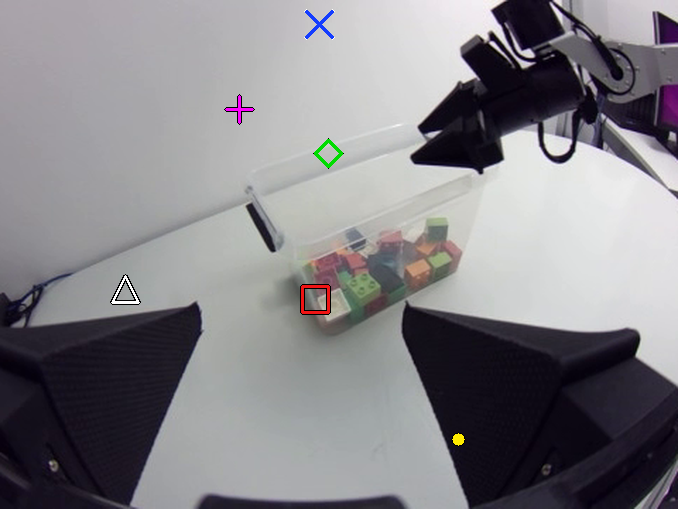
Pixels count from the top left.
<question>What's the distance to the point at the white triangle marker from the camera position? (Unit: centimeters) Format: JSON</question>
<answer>{"answer_cm": 50}</answer>
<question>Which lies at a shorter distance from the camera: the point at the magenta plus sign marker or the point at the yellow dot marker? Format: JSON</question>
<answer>{"answer": "point at the yellow dot marker"}</answer>
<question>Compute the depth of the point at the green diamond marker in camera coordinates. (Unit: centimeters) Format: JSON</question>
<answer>{"answer_cm": 43}</answer>
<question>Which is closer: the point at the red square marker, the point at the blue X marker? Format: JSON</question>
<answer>{"answer": "point at the red square marker"}</answer>
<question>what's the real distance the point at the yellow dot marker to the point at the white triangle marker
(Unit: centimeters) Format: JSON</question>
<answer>{"answer_cm": 61}</answer>
